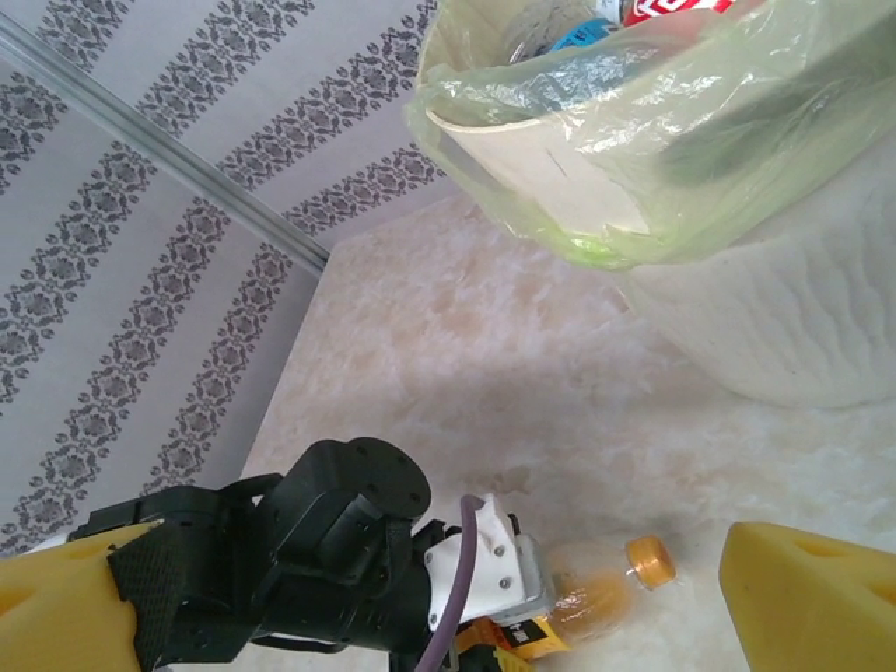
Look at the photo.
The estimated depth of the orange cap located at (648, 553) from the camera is 0.348 metres.
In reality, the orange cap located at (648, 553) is 0.024 metres wide.
